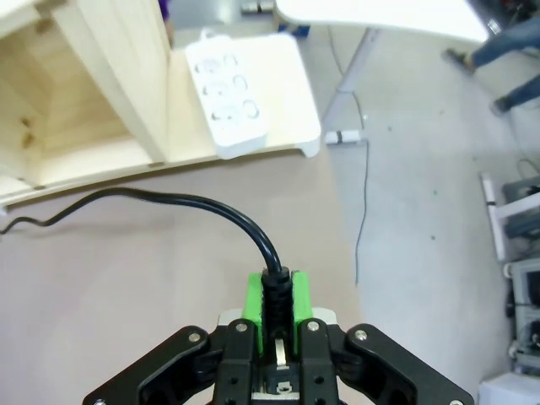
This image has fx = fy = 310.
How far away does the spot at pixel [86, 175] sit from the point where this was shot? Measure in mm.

355 mm

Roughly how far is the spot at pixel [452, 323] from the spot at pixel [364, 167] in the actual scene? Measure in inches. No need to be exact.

36 in

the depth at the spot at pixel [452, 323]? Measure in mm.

1272 mm

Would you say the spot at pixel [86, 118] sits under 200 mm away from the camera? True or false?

false

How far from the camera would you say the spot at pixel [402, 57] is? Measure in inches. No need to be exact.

64 in

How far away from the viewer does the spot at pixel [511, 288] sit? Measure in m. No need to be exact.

1.33 m

